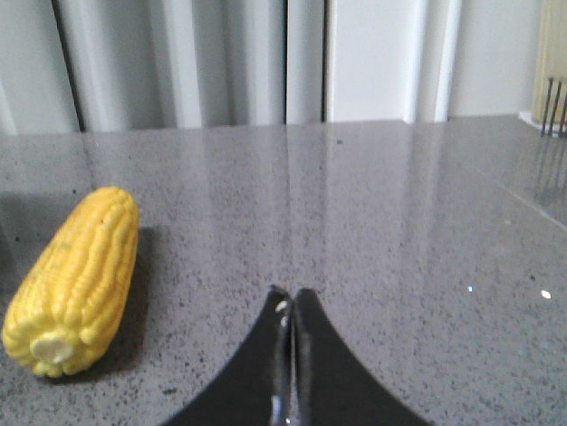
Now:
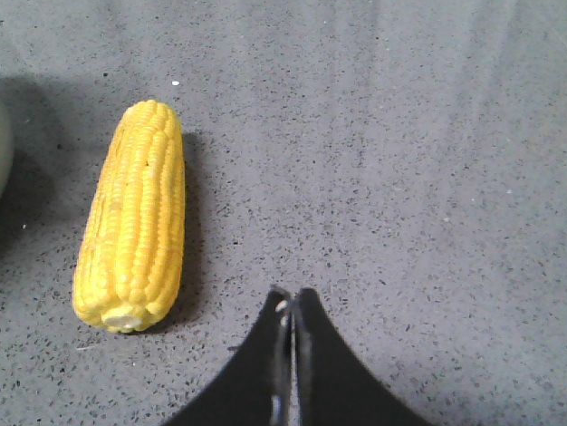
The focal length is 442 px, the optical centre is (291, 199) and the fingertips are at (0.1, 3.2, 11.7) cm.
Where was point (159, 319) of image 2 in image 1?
[92, 358]
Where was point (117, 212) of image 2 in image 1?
[66, 251]
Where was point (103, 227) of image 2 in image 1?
[50, 262]
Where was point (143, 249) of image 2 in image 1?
[86, 277]
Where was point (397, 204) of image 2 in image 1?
[340, 271]
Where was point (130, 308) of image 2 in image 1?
[64, 333]
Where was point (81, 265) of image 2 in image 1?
[20, 293]
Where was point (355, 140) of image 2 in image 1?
[301, 229]
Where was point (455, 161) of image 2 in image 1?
[391, 242]
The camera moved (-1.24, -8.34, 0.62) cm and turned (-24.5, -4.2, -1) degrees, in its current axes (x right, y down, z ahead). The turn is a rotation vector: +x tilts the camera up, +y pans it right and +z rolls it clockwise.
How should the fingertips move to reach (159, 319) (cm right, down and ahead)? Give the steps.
Match in image 1: (92, 358)
Lens distortion: small
With the camera's turn undone = (92, 358) rotated by (24.5, 4.2, 1) degrees = (139, 158)
Parallax in y = 158 − 319 = -161 px
Pixels from centre = 158 − 199 = -41 px
Depth = (focal length × move down − pixels from centre × move ahead) / parallax = (442 × (-8.34) − (-41) × 0.62) / (-161) = (-3686.28 − (-25.42)) / (-161) = -3660.86 / (-161) = 22.7 cm
Right of the camera = (x − centre x) × depth / focal length = (159 − 291) × 22.7 / 442 = -6.8 cm
Down from the camera = (y − centre y) × depth / focal length = (319 − 199) × 22.7 / 442 = 6.2 cm
Offset = (right, down, depth) − fingertips = (-6.8, 6.2, 22.7) − (0.1, 3.2, 11.7) = (-6.9, 3.0, 11.0) cm
Would the fingertips close on that exact spot? no
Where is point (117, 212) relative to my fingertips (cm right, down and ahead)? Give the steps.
Match in image 1: (66, 251)
Lens distortion: small
With the camera's turn undone = (66, 251) rotated by (24.5, 4.2, 1) degrees = (98, 55)
Parallax in y = 55 − 212 = -157 px
Pixels from centre = 55 − 199 = -144 px
Depth = (focal length × move down − pixels from centre × move ahead) / parallax = (442 × (-8.34) − (-144) × 0.62) / (-157) = (-3686.28 − (-89.28)) / (-157) = -3597 / (-157) = 22.9 cm
Right of the camera = (x − centre x) × depth / focal length = (117 − 291) × 22.9 / 442 = -9.0 cm
Down from the camera = (y − centre y) × depth / focal length = (212 − 199) × 22.9 / 442 = 0.7 cm
Offset = (right, down, depth) − fingertips = (-9.0, 0.7, 22.9) − (0.1, 3.2, 11.7) = (-9.1, -2.5, 11.2) cm
Would the fingertips close on that exact spot? no
